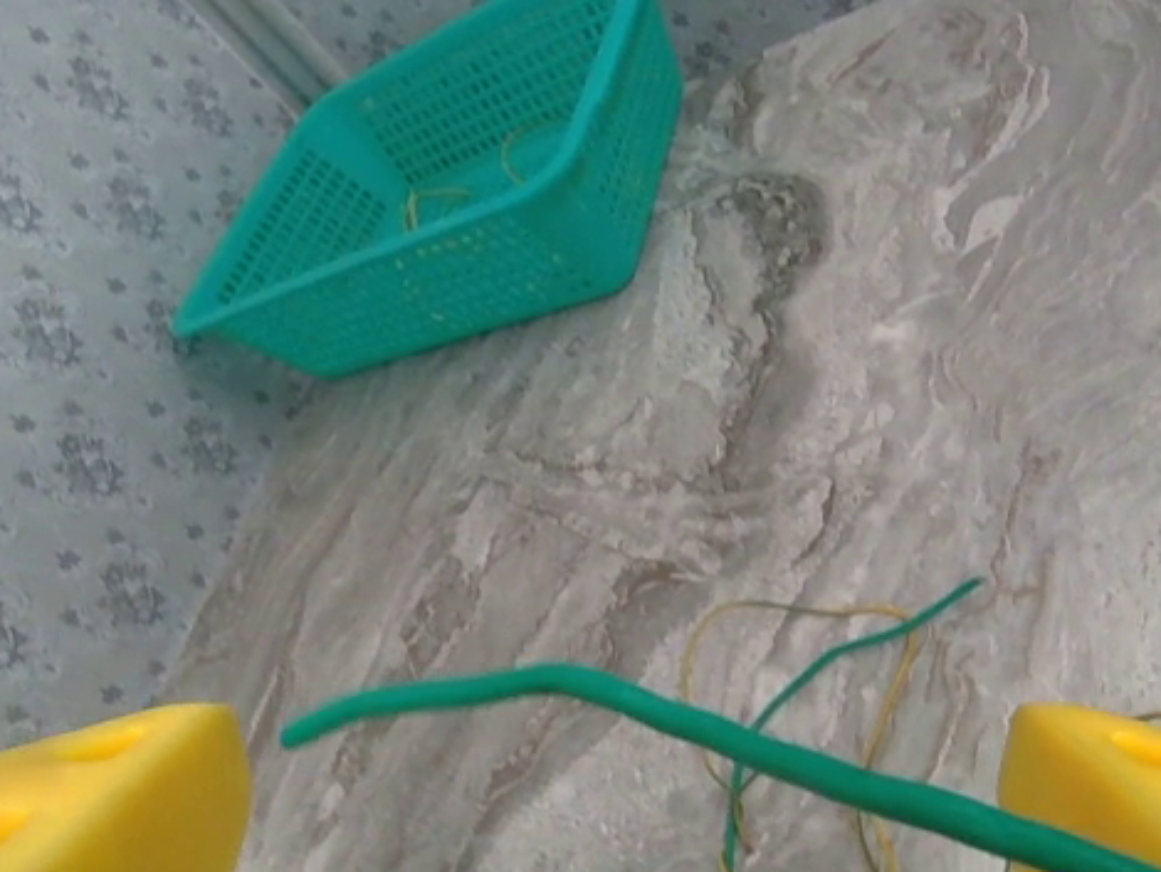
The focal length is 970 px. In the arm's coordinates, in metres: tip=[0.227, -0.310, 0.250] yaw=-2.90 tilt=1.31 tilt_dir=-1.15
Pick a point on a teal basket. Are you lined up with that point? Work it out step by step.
Teal basket: at (460, 216)
Spot straight below the gripper: below the picture
Error right in the picture ≈ -0.170 m
Error up in the picture ≈ 0.380 m
Picture right, in the arm's axes = (cos(yaw), sin(yaw)) = (cos(-2.90), sin(-2.90)) = (-0.971, -0.239)
Picture up, in the arm's axes = (-sin(yaw), cos(yaw)) = (0.239, -0.971)
Move = error right * picture right + error up * picture up = -0.170 * (-0.971, -0.239) + 0.380 * (0.239, -0.971) = (0.256, -0.328) m
New position = tip + move = (0.227, -0.310) + (0.256, -0.328) = (0.483, -0.638) m
Distance to move = sqrt(0.256^2 + (-0.328)^2) = 0.416 m
Lined up (within 0.02 m)? 0.416 >= 0.02, so no
